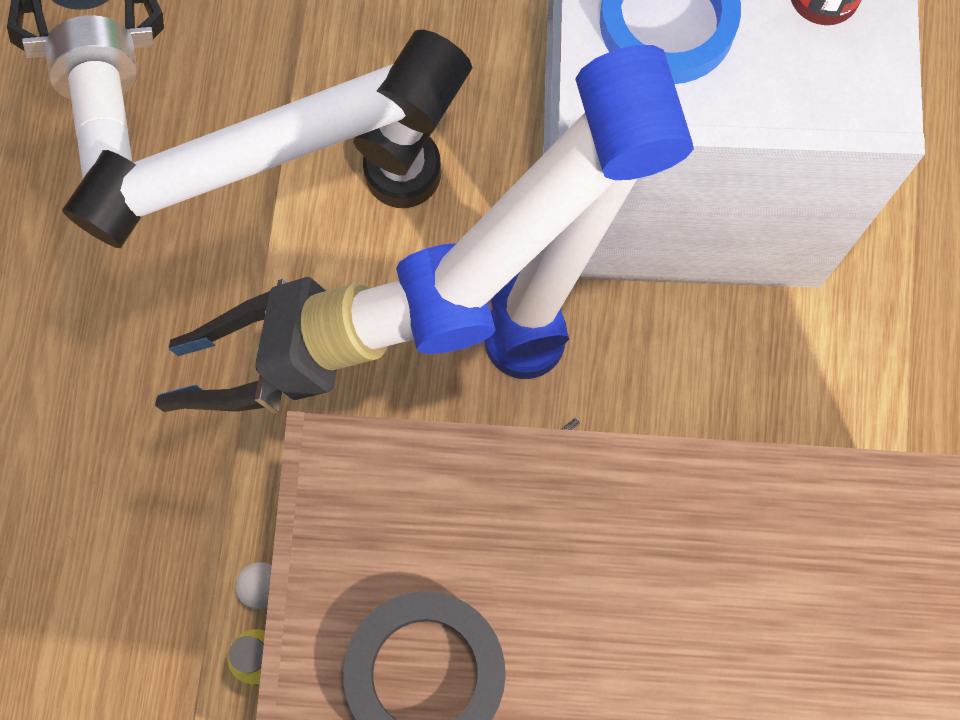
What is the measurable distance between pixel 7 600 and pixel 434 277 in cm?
126.2

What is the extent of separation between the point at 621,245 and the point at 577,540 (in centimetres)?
34.3

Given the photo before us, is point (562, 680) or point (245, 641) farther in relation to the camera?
point (245, 641)

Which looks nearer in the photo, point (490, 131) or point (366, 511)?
point (366, 511)

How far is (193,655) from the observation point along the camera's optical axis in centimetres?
203.0

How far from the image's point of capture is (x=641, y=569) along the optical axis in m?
1.06

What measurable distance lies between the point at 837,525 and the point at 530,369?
374 mm

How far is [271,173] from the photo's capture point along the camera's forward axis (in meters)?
2.21

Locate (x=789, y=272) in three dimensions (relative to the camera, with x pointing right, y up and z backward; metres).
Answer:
(0.295, 0.083, -1.365)

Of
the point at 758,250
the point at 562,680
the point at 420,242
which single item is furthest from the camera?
the point at 420,242

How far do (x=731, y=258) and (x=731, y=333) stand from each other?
0.09 meters

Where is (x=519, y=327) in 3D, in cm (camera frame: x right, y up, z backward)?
(3.5, 2.9, -127.1)

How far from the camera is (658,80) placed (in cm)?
88.9

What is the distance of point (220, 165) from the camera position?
1.20m

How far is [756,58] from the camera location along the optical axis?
110.0 centimetres

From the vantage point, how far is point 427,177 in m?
1.40

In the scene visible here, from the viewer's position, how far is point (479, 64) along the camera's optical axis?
1466 mm
